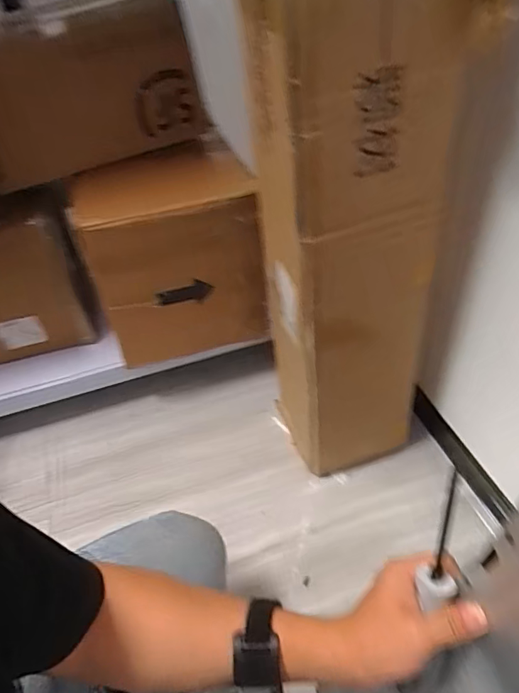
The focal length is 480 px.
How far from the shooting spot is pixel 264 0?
1.510ft

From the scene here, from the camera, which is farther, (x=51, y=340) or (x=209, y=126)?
(x=51, y=340)

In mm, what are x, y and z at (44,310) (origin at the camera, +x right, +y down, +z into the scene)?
(-421, -70, 943)

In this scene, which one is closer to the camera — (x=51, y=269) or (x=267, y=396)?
(x=51, y=269)

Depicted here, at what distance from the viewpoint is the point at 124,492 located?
95.9 cm

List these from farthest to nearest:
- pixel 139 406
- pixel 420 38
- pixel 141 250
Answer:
pixel 139 406 > pixel 141 250 > pixel 420 38

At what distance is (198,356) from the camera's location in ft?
3.39

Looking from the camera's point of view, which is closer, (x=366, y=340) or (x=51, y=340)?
(x=366, y=340)

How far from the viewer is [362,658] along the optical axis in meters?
0.34

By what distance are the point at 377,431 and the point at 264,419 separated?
0.25m

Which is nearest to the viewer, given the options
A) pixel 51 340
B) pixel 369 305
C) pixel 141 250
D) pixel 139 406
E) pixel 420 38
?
pixel 420 38

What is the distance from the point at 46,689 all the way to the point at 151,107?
2.644 ft

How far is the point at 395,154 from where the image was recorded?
548 mm

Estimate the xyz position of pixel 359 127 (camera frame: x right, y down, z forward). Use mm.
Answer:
(105, -231, 508)

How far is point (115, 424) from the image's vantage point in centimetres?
107.5

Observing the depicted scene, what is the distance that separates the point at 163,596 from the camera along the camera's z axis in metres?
0.39

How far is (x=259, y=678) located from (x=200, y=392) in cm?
79.6

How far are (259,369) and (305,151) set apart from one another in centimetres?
69.0

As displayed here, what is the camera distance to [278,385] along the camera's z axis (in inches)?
43.44

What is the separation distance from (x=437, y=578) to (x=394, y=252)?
0.39 m

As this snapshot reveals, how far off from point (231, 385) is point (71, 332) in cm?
37.2

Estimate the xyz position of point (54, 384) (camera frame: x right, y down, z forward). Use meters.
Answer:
(-0.431, 0.080, 1.011)

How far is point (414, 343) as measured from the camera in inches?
30.48
